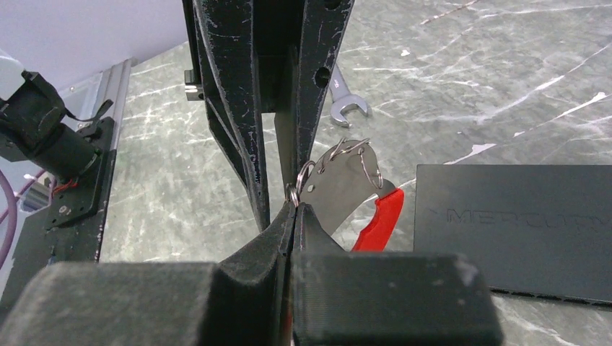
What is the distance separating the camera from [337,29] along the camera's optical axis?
13.4cm

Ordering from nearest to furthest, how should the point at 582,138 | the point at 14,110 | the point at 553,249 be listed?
1. the point at 553,249
2. the point at 582,138
3. the point at 14,110

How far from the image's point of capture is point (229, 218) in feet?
1.085

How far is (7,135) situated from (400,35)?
1.617ft

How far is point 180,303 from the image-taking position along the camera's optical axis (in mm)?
31

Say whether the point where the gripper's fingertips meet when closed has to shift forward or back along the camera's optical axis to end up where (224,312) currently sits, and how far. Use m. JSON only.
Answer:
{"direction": "back", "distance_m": 0.110}

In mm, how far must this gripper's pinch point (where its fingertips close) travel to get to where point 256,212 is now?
25

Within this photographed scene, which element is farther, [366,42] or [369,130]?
[366,42]

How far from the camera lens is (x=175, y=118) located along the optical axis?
18.63 inches

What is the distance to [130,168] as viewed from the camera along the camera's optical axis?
0.433 meters

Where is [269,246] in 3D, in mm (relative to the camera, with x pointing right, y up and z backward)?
(-12, -22, -91)

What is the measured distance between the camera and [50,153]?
39.7 centimetres

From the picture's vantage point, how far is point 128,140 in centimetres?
47.6

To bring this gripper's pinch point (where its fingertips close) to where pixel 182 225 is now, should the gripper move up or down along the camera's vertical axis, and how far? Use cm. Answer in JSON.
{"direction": "down", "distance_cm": 4.1}

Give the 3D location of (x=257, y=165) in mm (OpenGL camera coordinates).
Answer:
(-26, 3, -150)

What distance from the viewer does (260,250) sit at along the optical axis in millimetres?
88

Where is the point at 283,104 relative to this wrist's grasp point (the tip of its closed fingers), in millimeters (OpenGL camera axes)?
(-9, 53, -14)

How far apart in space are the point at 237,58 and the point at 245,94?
15mm

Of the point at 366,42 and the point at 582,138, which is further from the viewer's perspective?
the point at 366,42

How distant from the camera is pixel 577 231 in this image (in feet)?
0.688

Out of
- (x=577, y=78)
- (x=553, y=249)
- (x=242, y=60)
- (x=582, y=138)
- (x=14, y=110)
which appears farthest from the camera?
(x=14, y=110)

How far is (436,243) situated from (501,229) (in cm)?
4.6

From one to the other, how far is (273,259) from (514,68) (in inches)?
14.77

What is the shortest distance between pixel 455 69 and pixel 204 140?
326 mm

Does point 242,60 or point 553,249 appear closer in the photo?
point 242,60

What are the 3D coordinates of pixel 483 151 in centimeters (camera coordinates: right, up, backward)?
(16.1, 1.9, -29.2)

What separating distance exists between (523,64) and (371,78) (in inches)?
6.57
